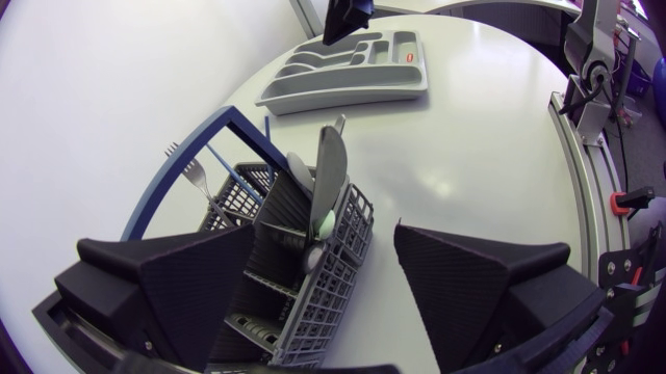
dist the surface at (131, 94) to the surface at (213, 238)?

~66.5 cm

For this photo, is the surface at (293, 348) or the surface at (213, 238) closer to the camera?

The surface at (213, 238) is nearer the lens.

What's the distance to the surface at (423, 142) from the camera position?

Roughly 33.2 cm.

